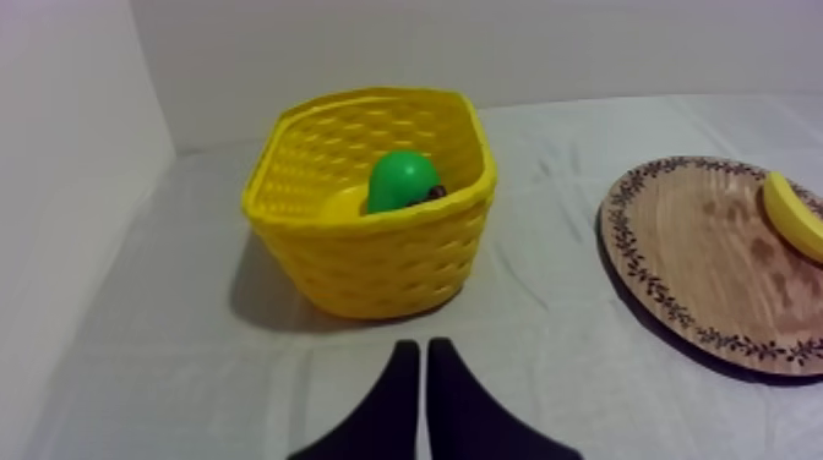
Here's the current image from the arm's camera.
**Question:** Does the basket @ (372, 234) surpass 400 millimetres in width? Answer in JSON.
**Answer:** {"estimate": false}

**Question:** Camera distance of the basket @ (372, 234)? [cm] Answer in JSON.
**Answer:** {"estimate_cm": 30.7}

